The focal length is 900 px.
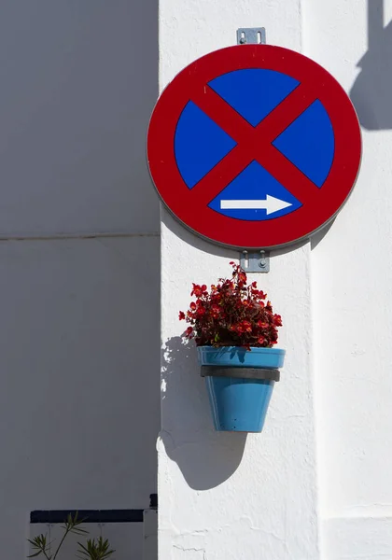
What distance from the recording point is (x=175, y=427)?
10.9 feet

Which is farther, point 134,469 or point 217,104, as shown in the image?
point 134,469

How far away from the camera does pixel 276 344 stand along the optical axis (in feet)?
11.0

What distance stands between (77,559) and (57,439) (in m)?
0.59

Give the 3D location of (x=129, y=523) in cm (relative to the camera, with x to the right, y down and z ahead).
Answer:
(-33, 120, 445)

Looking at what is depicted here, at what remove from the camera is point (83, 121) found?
4.87 metres

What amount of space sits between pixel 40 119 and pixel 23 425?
1.63 metres

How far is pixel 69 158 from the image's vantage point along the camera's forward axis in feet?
15.9

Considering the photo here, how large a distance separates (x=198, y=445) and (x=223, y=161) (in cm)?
106

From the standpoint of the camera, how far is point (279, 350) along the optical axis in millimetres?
3158

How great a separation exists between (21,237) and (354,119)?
2.07 meters

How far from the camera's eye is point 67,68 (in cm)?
493

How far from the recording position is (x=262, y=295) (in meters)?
3.17

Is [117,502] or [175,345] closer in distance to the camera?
[175,345]

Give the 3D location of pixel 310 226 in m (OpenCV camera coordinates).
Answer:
(0.43, -0.20, 3.37)

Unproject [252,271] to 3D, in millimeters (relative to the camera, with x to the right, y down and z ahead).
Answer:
(212, -33, 3402)

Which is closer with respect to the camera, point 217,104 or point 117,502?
point 217,104

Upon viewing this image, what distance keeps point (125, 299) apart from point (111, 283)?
117 millimetres

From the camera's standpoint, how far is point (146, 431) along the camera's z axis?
4527 millimetres

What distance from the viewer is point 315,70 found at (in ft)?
11.3

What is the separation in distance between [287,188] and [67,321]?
1723 mm
